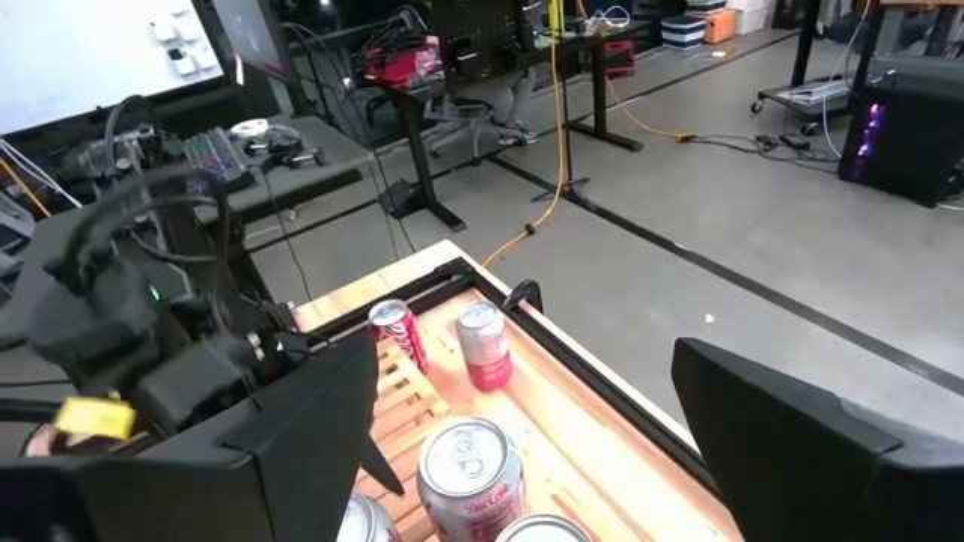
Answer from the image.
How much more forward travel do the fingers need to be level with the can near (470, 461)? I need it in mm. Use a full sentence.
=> In the gripper's forward direction, the gap from the tips to the can near (470, 461) measures 131 millimeters.
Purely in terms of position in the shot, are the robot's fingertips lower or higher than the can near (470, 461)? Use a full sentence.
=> The robot's fingertips are higher in the shot.
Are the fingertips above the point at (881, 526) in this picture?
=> Yes.
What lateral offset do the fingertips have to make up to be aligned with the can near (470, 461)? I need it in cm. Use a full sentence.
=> The horizontal offset in the image from the tool tip to the can near (470, 461) is 2.3 centimeters left.
